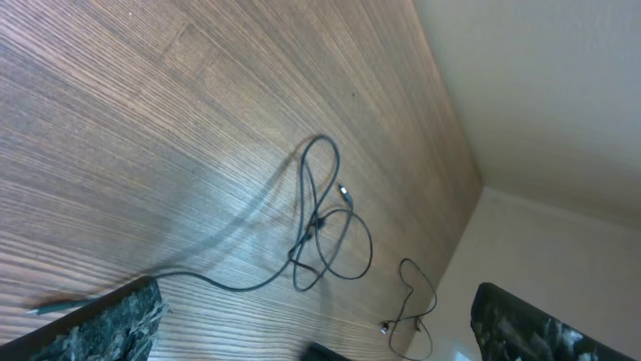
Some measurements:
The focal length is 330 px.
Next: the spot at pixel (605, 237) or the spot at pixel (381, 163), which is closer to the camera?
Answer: the spot at pixel (381, 163)
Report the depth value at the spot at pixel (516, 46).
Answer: 20 inches
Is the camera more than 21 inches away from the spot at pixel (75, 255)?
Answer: no
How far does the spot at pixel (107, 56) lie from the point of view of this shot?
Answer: 10 inches
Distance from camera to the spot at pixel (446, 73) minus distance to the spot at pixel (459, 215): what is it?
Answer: -12 inches
